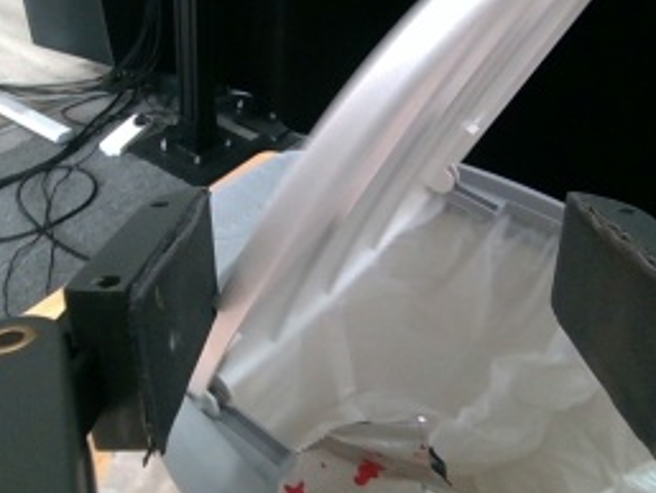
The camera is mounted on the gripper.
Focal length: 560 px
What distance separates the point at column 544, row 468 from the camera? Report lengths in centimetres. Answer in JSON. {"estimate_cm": 27}
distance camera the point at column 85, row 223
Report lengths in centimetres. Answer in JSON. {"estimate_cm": 147}
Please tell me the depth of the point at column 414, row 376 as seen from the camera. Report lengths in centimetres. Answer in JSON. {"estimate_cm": 30}
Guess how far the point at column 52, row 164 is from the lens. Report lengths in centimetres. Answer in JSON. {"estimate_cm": 163}
